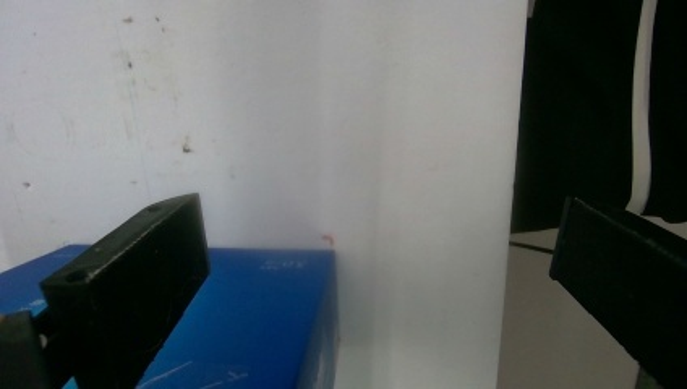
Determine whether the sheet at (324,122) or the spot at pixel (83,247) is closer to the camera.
the sheet at (324,122)
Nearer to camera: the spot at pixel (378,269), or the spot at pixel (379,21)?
the spot at pixel (379,21)
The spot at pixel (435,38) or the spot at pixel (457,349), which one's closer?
the spot at pixel (435,38)
